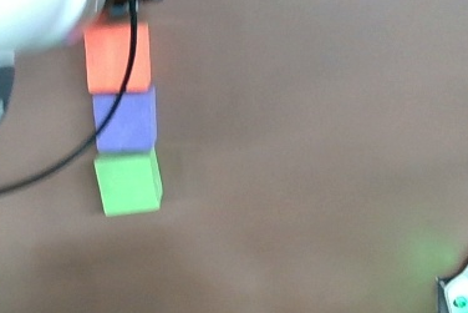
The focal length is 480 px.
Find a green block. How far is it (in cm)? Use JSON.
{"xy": [130, 178], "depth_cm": 50.1}
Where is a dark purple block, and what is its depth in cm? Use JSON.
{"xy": [130, 132], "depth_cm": 49.3}
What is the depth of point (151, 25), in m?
0.523
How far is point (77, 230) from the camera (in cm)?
58.6
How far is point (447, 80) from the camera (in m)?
0.550
